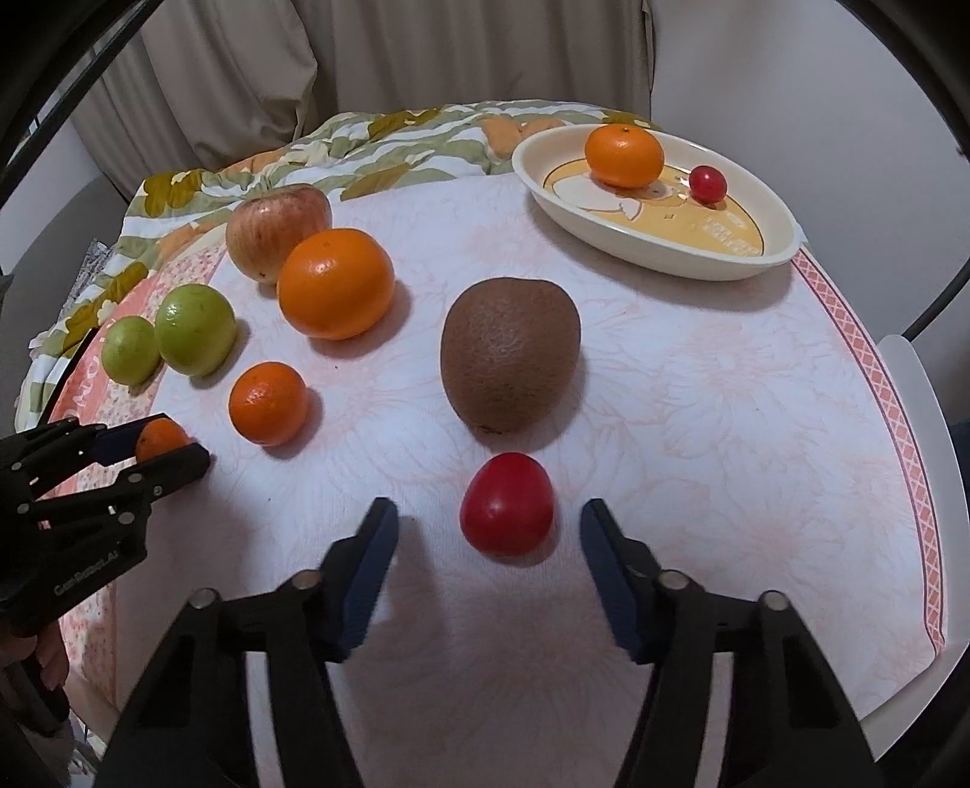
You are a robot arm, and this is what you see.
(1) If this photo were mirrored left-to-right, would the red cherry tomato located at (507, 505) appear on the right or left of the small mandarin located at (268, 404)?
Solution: left
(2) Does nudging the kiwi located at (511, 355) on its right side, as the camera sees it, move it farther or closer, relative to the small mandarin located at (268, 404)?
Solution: closer
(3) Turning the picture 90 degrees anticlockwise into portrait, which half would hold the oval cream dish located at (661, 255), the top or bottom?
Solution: top
